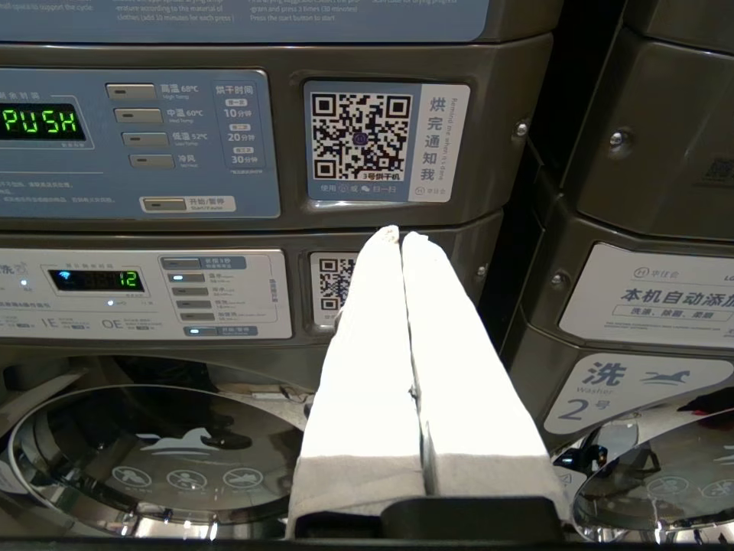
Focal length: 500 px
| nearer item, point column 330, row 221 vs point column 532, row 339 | point column 330, row 221 |
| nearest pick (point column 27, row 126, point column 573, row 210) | point column 27, row 126 |
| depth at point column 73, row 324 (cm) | 42.7 |
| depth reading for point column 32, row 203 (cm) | 34.0 |
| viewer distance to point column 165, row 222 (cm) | 35.3 |
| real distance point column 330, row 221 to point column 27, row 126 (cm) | 19.8 |
